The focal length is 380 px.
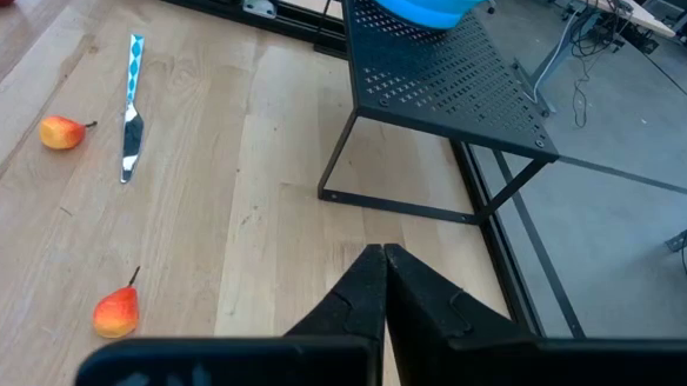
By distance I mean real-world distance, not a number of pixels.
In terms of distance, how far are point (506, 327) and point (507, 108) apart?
15.14 inches

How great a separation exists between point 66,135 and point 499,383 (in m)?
0.403

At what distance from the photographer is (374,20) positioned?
0.422 metres

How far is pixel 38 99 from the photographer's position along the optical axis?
37.1 centimetres

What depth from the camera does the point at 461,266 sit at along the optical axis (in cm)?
42.4

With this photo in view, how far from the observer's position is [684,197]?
2.694 meters

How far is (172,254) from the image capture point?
12.63 inches

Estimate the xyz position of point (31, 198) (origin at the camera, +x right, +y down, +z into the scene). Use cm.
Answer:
(-25.7, 0.4, 30.9)

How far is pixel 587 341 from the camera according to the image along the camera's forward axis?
0.112ft

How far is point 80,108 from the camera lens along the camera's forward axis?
0.382 metres

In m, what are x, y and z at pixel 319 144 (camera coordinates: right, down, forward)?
(-0.030, -0.060, 0.470)

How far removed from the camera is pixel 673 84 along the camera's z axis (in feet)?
14.489

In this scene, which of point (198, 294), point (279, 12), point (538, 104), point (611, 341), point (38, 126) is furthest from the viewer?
point (538, 104)

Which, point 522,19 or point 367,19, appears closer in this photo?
point 367,19

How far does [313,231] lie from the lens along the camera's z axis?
0.386 metres

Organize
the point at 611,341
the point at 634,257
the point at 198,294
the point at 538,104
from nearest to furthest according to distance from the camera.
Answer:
the point at 611,341, the point at 198,294, the point at 634,257, the point at 538,104

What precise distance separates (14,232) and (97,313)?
10.4 centimetres

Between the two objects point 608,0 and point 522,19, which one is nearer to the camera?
point 608,0

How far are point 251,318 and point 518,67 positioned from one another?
324.2 cm

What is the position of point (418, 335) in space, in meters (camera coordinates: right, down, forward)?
(0.014, 0.027, 0.070)

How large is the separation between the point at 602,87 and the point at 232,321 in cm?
428.9

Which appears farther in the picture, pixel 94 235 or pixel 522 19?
pixel 522 19

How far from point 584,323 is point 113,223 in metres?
1.873
